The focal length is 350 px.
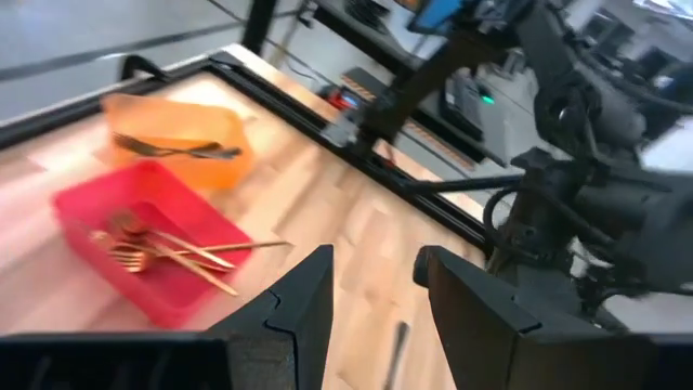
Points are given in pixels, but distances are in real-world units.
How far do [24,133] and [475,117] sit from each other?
3.489ft

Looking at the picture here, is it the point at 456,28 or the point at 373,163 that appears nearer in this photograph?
the point at 456,28

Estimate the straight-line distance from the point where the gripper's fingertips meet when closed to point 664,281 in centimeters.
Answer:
23.0

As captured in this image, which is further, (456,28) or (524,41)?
(456,28)

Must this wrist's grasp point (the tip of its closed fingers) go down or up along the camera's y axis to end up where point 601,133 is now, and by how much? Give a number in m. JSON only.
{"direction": "up", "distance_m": 0.072}

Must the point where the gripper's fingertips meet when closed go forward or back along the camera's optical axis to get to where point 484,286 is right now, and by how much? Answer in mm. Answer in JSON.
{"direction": "back", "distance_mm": 33}

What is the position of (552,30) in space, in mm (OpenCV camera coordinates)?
(196, -162, 336)

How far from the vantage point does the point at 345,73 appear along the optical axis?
3.328m

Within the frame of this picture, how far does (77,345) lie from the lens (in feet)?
0.112

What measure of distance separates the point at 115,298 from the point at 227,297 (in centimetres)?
12.0

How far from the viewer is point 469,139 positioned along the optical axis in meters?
1.056

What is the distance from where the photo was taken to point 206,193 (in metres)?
0.533

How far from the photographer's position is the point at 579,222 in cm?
25.5

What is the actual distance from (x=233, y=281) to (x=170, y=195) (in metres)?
0.139

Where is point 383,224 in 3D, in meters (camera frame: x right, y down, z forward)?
(0.067, 0.051, 0.687)

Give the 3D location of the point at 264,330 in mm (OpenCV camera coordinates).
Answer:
(-14, 22, 57)

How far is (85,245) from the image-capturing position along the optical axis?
1.182 ft

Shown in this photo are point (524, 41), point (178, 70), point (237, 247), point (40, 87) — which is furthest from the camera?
point (40, 87)

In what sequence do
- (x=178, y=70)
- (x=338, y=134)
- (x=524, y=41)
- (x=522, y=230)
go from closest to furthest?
(x=522, y=230) → (x=524, y=41) → (x=178, y=70) → (x=338, y=134)

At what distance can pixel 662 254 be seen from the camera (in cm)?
22.1

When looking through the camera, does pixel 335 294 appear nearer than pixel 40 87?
Yes

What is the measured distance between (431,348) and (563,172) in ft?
1.193

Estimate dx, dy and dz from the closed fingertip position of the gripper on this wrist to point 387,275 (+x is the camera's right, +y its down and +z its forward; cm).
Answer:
(5.3, 11.2, 48.7)

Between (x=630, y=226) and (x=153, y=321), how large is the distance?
17.34 inches

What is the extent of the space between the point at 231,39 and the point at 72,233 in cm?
276.8

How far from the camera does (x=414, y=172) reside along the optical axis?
2.832 feet

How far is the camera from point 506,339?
62 millimetres
